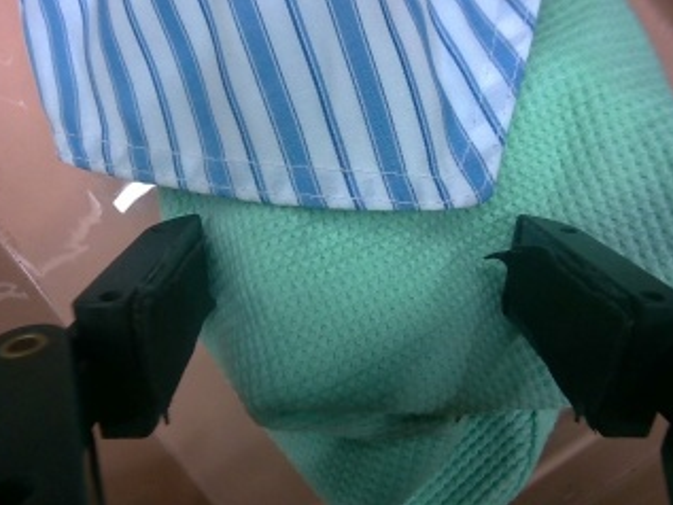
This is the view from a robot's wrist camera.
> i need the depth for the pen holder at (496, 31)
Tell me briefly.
I don't see any pen holder in this image.
